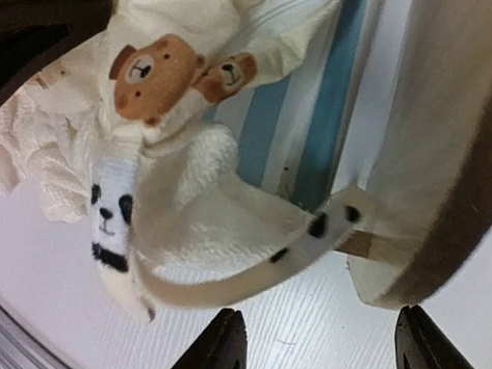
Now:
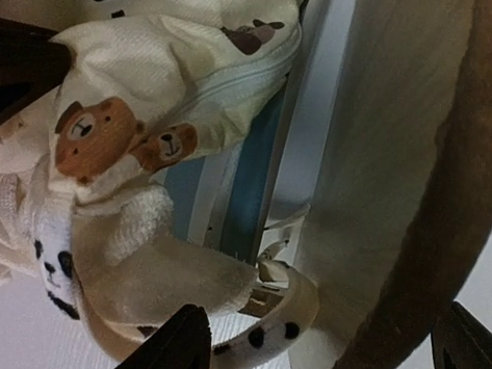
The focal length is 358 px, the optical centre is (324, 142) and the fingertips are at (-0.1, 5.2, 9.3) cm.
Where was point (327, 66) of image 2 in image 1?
[393, 31]
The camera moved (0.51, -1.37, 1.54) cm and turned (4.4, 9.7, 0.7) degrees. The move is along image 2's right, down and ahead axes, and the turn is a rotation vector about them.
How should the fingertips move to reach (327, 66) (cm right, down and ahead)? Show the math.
In image 1: (393, 31)
Lens distortion: small
With the camera's turn undone = (393, 31) rotated by (-4.4, -9.7, -0.7) degrees = (330, 62)
Shift in y = 62 − 66 = -4 px, too small to triangulate
Depth by eye ≈ 31.9 cm
Right of the camera = (x − centre x) × depth ÷ focal length = (327 − 324) × 31.9 ÷ 358 = 0.3 cm
Down from the camera = (y − centre y) × depth ÷ focal length = (66 − 142) × 31.9 ÷ 358 = -6.8 cm
Offset = (right, down, depth) − fingertips = (0.3, -6.8, 31.9) − (-0.1, 5.2, 9.3) = (0.4, -12.0, 22.6) cm
Between the fingers? no
